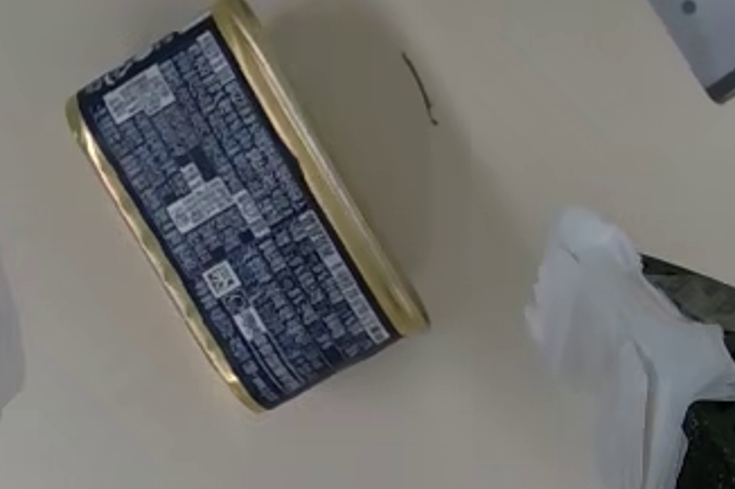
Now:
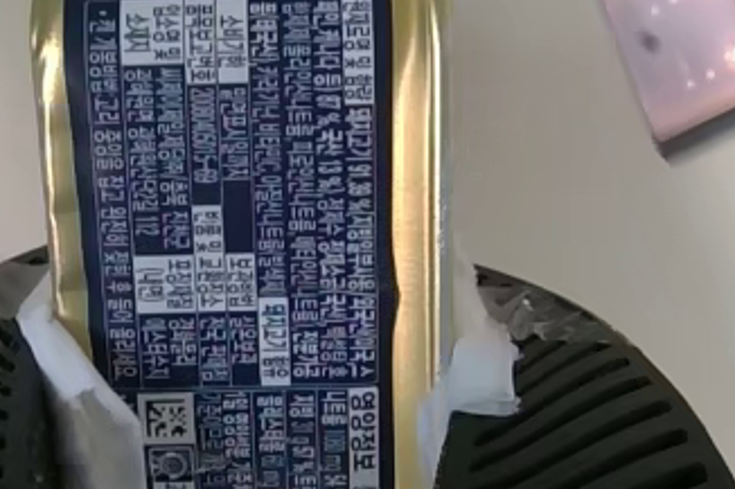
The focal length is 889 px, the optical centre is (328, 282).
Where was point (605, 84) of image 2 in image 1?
[654, 48]
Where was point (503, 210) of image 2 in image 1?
[586, 168]
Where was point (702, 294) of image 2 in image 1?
out of view
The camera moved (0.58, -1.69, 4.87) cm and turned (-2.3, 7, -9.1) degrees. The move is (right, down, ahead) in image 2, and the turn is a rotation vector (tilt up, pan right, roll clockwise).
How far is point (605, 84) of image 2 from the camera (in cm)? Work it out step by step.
Match in image 1: (654, 48)
Lens distortion: small
Corrected for the turn = (654, 48) rotated by (2.3, -7, 9.1) degrees = (573, 64)
Parallax in x = 573 - 605 = -32 px
Pixels from centre = 573 - 328 = 245 px
Depth = (focal length * move right - pixels from centre * move ahead) / parallax = (889 * 0.58 - 245 * 4.87) / (-32) = (515.62 - 1193.15) / (-32) = -677.53 / (-32) = 21.2 cm
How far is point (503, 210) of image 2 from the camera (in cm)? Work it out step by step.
Match in image 1: (586, 168)
Lens distortion: small
Corrected for the turn = (586, 168) rotated by (2.3, -7, 9.1) degrees = (490, 168)
Parallax in y = 168 - 210 = -42 px
Pixels from centre = 168 - 282 = -114 px
Depth = (focal length * move down - pixels from centre * move ahead) / parallax = (889 * (-1.69) - (-114) * 4.87) / (-42) = (-1502.41 - (-555.18)) / (-42) = -947.23 / (-42) = 22.6 cm
